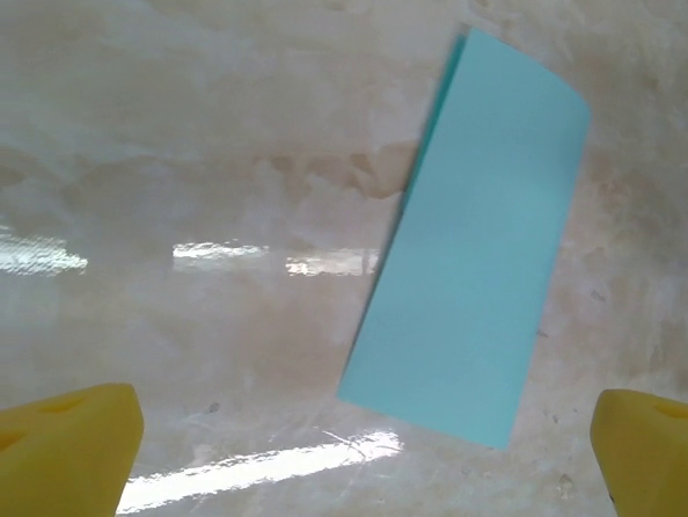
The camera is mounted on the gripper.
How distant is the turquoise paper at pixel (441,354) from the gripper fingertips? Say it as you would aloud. one hundred forty-two millimetres
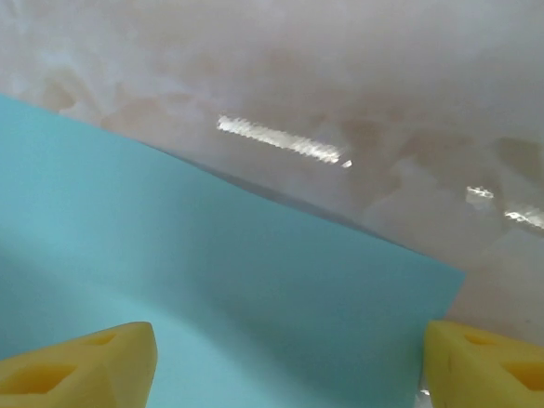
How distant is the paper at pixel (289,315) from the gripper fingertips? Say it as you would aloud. ten millimetres
